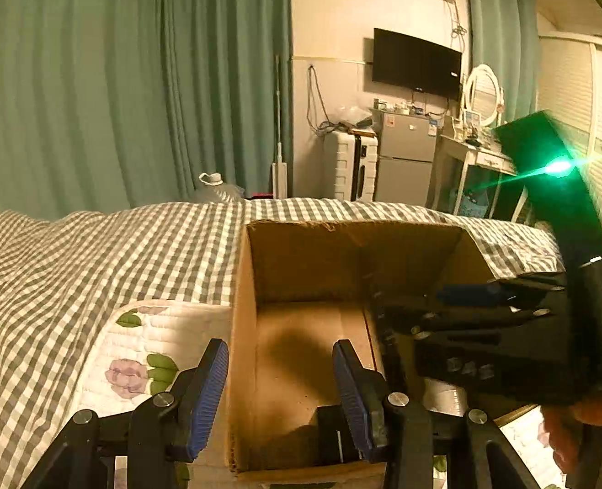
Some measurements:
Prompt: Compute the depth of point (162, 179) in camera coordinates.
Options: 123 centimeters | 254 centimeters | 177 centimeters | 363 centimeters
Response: 177 centimeters

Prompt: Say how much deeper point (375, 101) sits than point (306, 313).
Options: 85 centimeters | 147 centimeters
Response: 147 centimeters

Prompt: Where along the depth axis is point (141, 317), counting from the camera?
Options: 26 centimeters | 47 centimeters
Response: 26 centimeters

